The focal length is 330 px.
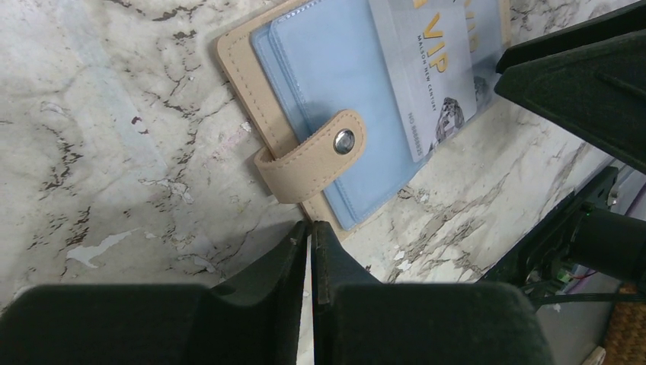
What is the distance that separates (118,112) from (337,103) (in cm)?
7.8

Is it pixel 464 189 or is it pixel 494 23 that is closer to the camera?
pixel 494 23

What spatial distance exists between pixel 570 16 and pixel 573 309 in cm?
41.7

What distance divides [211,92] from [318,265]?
69 millimetres

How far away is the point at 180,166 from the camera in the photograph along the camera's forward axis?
114 millimetres

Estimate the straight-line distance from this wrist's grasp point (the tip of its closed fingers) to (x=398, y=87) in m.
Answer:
0.076

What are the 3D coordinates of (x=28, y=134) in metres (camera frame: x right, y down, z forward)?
(-0.081, -0.014, 0.089)

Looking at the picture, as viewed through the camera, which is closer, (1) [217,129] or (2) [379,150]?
(1) [217,129]

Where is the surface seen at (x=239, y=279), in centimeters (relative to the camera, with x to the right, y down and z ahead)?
(-2.2, 2.3, 8.2)

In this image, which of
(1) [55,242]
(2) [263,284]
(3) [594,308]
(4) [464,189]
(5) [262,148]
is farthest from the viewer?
(3) [594,308]

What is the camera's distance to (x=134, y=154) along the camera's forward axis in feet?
0.344

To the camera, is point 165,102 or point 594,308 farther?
point 594,308

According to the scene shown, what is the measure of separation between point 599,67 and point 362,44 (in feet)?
0.310

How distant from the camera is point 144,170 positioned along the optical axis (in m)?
0.108

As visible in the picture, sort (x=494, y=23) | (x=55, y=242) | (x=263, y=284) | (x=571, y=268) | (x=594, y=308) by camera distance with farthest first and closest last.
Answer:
(x=594, y=308) > (x=571, y=268) > (x=494, y=23) > (x=55, y=242) > (x=263, y=284)

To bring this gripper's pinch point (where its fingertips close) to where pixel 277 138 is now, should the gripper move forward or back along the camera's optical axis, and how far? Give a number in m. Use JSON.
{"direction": "back", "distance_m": 0.022}

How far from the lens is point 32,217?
0.311 feet

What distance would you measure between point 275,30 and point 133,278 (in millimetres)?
101

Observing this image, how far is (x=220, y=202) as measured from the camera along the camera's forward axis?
0.414 feet

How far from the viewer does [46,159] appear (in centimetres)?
9.3

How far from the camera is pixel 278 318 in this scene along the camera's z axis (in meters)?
0.068

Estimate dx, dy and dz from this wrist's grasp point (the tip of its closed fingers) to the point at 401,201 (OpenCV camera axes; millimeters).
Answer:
(50, -10, 38)

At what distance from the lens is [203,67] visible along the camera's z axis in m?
0.109

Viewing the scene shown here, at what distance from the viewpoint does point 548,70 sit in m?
0.138

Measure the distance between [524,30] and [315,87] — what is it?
0.165 meters

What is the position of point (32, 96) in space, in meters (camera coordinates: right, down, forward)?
(-0.079, -0.024, 0.088)

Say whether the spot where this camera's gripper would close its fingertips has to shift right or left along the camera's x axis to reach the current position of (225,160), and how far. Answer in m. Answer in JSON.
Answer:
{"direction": "left", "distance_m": 0.030}
